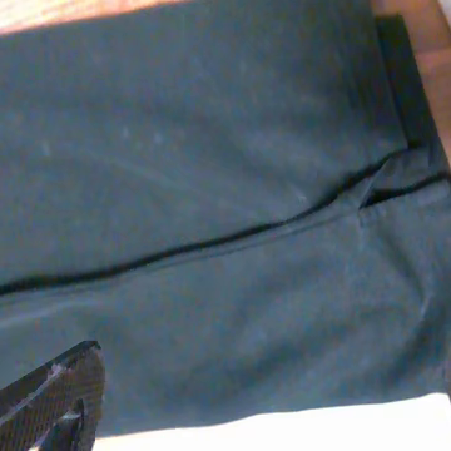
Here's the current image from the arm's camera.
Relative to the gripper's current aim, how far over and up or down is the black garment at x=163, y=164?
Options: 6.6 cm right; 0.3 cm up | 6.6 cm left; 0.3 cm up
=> 6.6 cm left; 0.3 cm up
